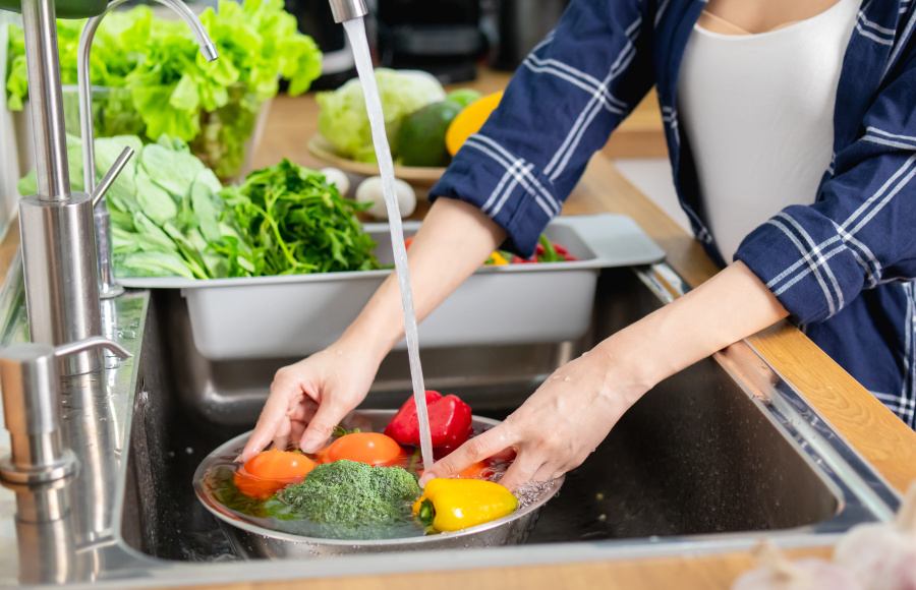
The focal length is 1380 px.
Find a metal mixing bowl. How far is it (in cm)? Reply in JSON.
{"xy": [329, 547], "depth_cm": 94.4}
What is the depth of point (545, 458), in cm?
102.3
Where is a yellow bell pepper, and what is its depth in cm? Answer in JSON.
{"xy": [462, 504], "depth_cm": 97.0}
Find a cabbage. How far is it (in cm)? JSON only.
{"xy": [355, 117], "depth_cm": 159.6}
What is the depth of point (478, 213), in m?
1.24
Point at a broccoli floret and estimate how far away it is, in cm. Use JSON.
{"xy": [352, 493], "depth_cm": 98.5}
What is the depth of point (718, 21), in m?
1.23
